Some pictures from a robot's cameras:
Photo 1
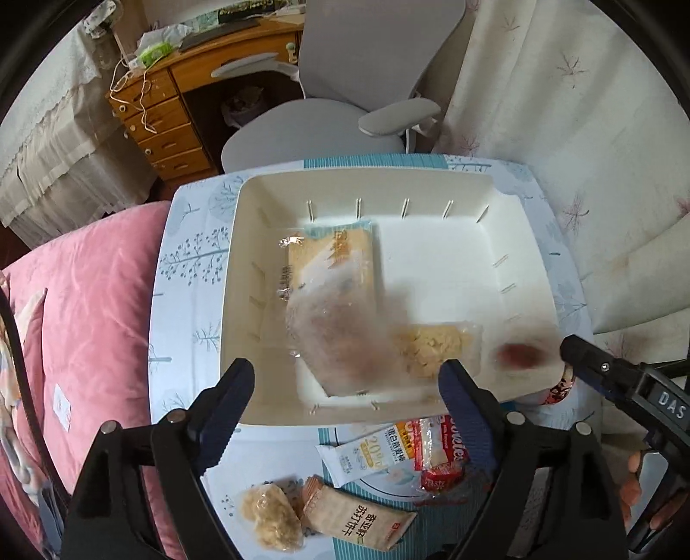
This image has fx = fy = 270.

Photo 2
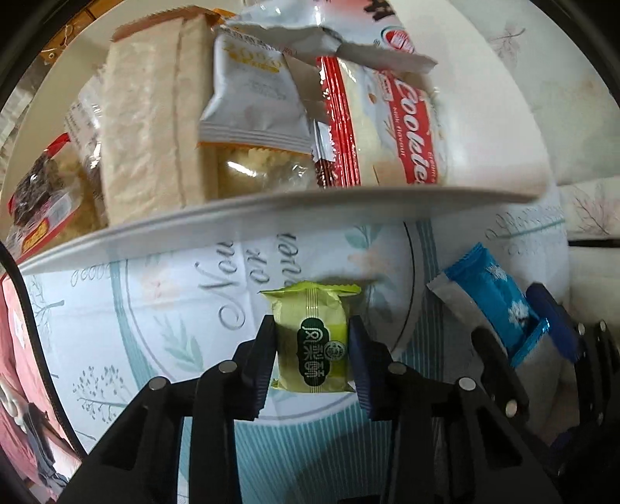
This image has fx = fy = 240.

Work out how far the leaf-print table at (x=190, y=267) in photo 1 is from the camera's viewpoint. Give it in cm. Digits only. 30.6
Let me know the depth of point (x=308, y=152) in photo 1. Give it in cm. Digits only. 60.8
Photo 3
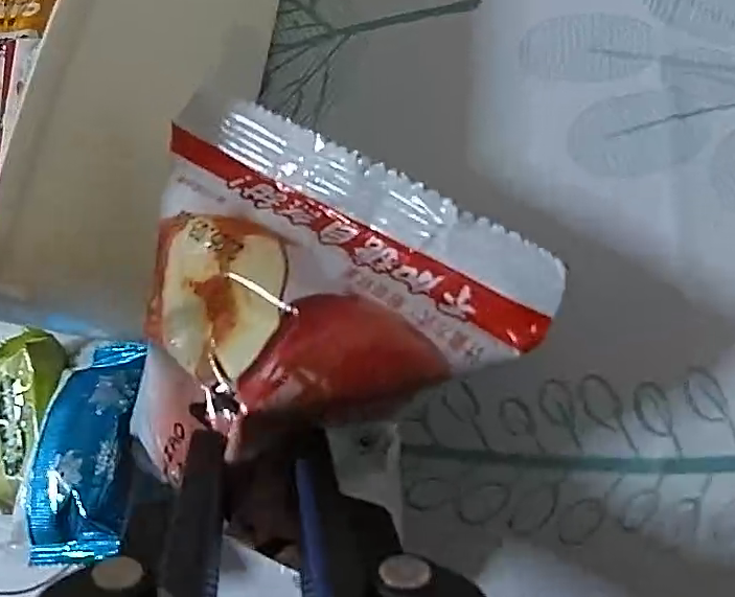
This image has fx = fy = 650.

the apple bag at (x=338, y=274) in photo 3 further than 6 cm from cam Yes.
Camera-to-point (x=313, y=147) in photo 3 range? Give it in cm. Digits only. 11.1
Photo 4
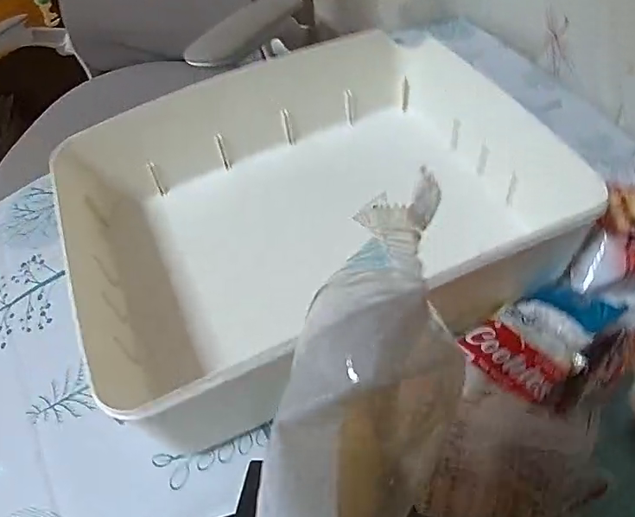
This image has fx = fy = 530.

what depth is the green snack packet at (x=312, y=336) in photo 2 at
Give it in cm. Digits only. 9.8
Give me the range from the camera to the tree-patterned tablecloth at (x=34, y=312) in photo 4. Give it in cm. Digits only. 37.0
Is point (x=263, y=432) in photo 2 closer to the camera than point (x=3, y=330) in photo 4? Yes.
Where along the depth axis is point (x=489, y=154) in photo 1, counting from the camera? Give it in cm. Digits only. 38.9
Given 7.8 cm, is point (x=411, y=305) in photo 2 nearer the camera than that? No.
